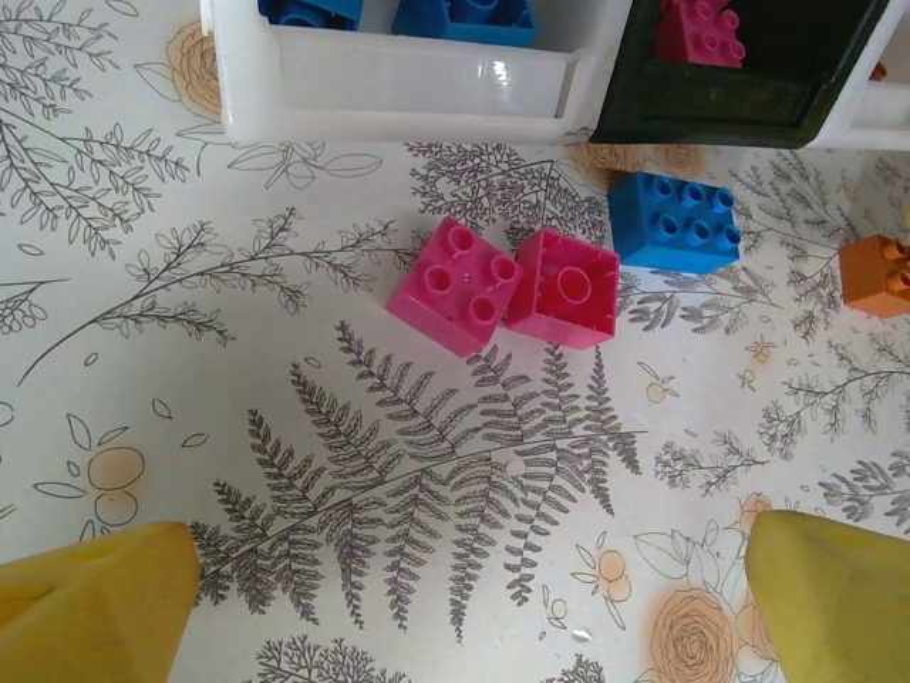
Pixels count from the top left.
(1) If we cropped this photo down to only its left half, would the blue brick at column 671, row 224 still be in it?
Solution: No.
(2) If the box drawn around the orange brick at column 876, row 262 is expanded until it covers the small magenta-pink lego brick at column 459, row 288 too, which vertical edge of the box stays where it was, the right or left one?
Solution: Right.
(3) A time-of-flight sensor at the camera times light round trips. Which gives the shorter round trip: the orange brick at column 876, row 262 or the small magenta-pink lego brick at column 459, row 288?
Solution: The small magenta-pink lego brick.
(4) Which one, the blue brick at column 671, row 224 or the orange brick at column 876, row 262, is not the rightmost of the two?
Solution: The blue brick.
